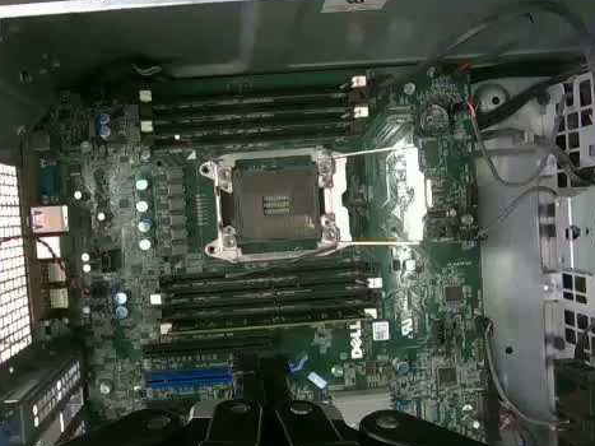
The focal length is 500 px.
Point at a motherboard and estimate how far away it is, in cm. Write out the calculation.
Location: (235, 222)
Opposite edges: (33, 269), (478, 252)
Size in pixels = sqrt((478 - 33)^2 + (269 - 252)^2) = 445 px
Actual size: about 30.5 cm
Distance from the camera = focal length * actual size / size in pixels = 500 * 30.5 / 445 = 34.3 cm
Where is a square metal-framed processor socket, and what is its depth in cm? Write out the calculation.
Location: (279, 204)
Opposite edges: (216, 209), (340, 200)
Size in pixels = sqrt((340 - 216)^2 + (209 - 200)^2) = 124 px
Actual size: about 8.5 cm
Distance from the camera = focal length * actual size / size in pixels = 500 * 8.5 / 124 = 34.3 cm
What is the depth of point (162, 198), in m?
0.348
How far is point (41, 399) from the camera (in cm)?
27.1
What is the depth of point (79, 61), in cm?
29.9
